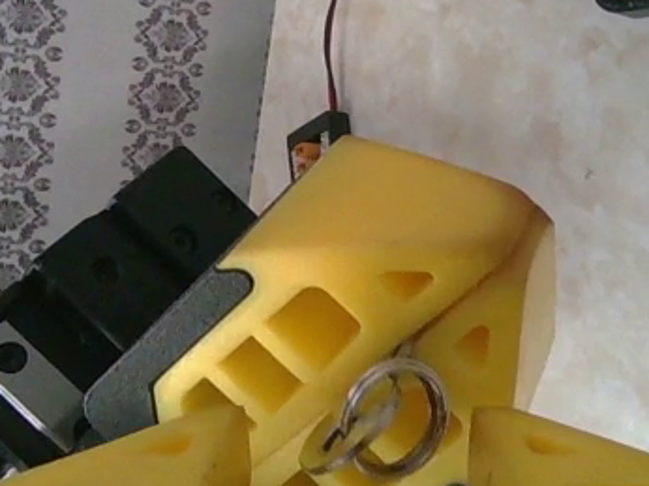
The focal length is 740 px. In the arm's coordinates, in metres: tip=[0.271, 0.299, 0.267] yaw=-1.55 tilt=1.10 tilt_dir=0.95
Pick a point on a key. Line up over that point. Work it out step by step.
Key: at (321, 456)
Spot straight below the gripper: (428, 430)
Offset right in the picture: about -0.013 m
Offset up in the picture: about -0.006 m
Picture right, in the arm's axes = (cos(yaw), sin(yaw)) = (cos(-1.55), sin(-1.55)) = (0.021, -1.000)
Picture up, in the arm's axes = (-sin(yaw), cos(yaw)) = (1.000, 0.021)
Move = offset right * picture right + offset up * picture up = -0.013 * (0.021, -1.000) + (-0.006) * (1.000, 0.021) = (-0.006, 0.013) m
Goal = tip + move = (0.271, 0.299) + (-0.006, 0.013) = (0.265, 0.312) m
Length of the move = sqrt((-0.006)^2 + 0.013^2) = 0.014 m
Lined up before the move (within 0.02 m)? 0.014 < 0.02, so yes
